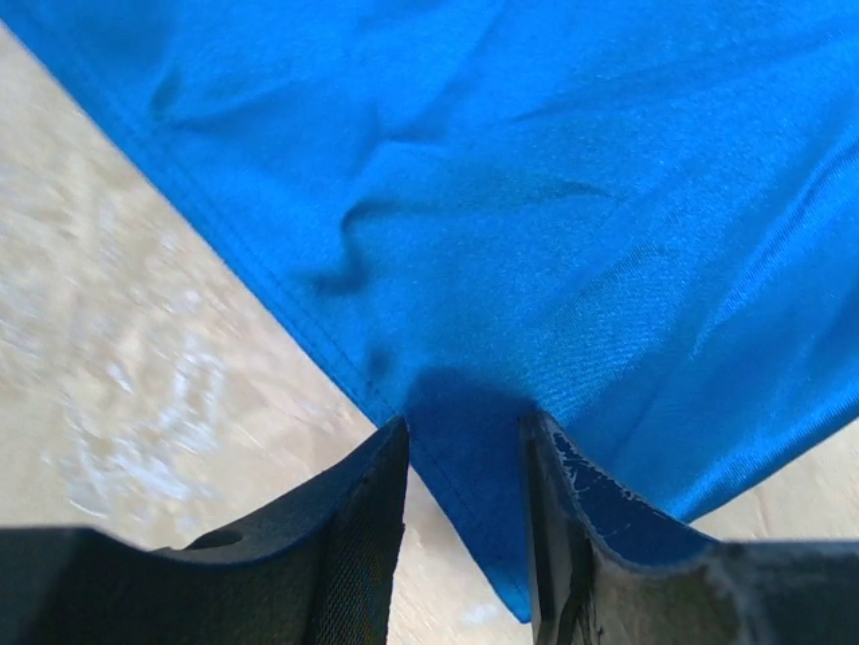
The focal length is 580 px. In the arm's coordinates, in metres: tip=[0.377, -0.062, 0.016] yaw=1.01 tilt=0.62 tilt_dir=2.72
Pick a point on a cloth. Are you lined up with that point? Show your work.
Cloth: pixel (654, 218)
Spot straight below the gripper: (474, 419)
Gap right in the picture ≈ 0.044 m
Gap up in the picture ≈ 0.052 m
Picture right, in the arm's axes = (cos(yaw), sin(yaw)) = (cos(1.01), sin(1.01)) = (0.532, 0.847)
Picture up, in the arm's axes = (-sin(yaw), cos(yaw)) = (-0.847, 0.532)
Move = gap right · picture right + gap up · picture up = 0.044 · (0.532, 0.847) + 0.052 · (-0.847, 0.532) = (-0.021, 0.065) m
Goal = tip + move = (0.377, -0.062) + (-0.021, 0.065) = (0.356, 0.003) m
Distance to move = √((-0.021)² + 0.065²) = 0.068 m
Lined up (within 0.02 m)? 0.068 ≥ 0.02, so no
